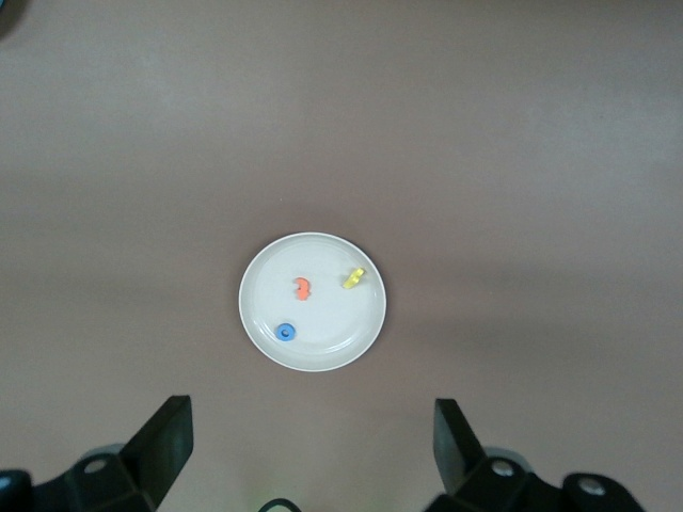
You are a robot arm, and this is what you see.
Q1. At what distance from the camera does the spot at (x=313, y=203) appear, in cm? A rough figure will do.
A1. It's roughly 55 centimetres from the lens.

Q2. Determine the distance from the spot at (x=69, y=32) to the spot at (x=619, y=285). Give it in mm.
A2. The distance is about 794 millimetres.

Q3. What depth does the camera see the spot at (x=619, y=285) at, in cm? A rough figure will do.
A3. 57 centimetres.

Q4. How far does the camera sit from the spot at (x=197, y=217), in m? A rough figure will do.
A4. It's roughly 0.56 metres from the lens.

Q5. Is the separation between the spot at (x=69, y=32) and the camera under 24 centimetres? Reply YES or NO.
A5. NO.

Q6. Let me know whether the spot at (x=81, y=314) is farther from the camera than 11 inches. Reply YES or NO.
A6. YES.

